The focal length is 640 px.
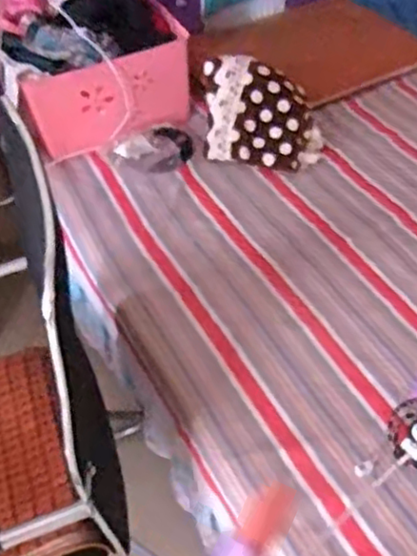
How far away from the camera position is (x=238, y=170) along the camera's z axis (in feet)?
4.908

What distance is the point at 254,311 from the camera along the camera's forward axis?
4.015 feet

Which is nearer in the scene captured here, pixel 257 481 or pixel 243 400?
pixel 257 481

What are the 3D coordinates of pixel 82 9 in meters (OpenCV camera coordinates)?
(-0.292, -0.630, 1.625)

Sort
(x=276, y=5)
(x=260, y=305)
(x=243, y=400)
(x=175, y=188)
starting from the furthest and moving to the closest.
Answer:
(x=276, y=5), (x=175, y=188), (x=260, y=305), (x=243, y=400)

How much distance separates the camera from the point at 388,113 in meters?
1.601

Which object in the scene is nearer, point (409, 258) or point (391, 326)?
point (391, 326)

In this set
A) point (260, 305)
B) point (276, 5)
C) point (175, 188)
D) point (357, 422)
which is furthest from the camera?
point (276, 5)

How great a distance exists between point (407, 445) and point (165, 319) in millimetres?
507

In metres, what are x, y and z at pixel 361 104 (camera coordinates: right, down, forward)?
(0.385, -0.431, 1.617)

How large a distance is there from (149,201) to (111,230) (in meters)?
0.118

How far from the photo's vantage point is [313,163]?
1.474m

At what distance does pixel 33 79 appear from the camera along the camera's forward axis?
145.2 cm

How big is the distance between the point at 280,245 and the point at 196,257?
17.6 cm

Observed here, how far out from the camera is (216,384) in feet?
3.597

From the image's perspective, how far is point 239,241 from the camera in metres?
1.368

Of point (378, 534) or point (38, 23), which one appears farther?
point (38, 23)

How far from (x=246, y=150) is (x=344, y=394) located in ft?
2.266

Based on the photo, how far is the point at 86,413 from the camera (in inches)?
42.95

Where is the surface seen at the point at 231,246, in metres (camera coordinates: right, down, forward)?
(0.051, -0.064, 1.358)

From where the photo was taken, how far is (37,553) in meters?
0.946

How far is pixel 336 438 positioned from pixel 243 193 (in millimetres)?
663

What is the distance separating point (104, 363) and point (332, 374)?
59.5 cm
